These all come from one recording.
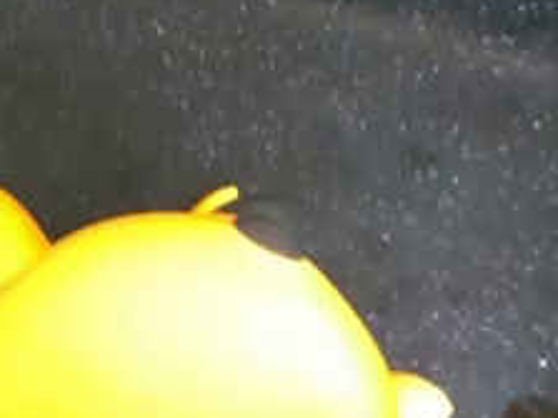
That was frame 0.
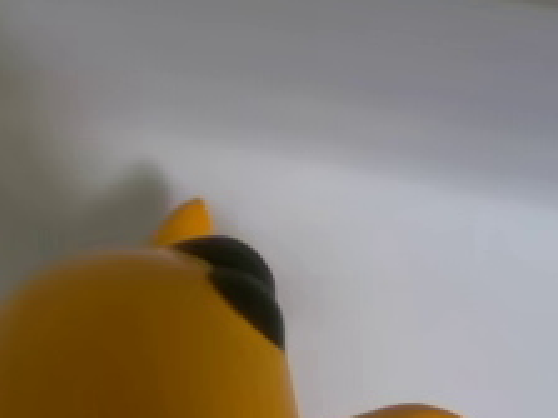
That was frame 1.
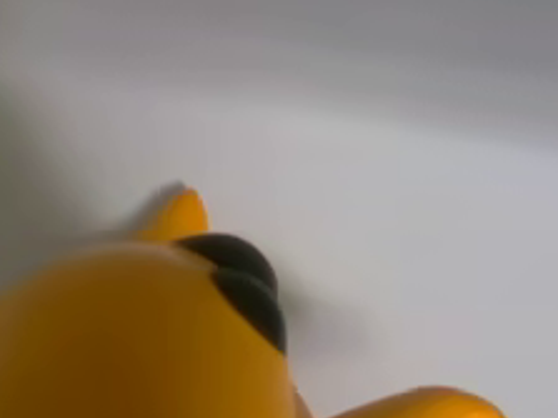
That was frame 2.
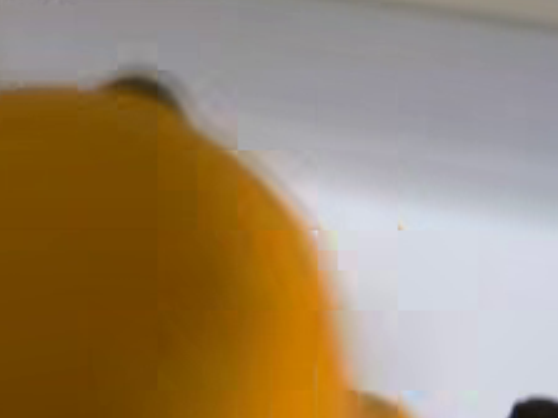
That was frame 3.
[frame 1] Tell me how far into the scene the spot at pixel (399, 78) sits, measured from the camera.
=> 0.23 m
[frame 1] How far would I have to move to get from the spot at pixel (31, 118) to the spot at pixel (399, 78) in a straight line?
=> 0.10 m
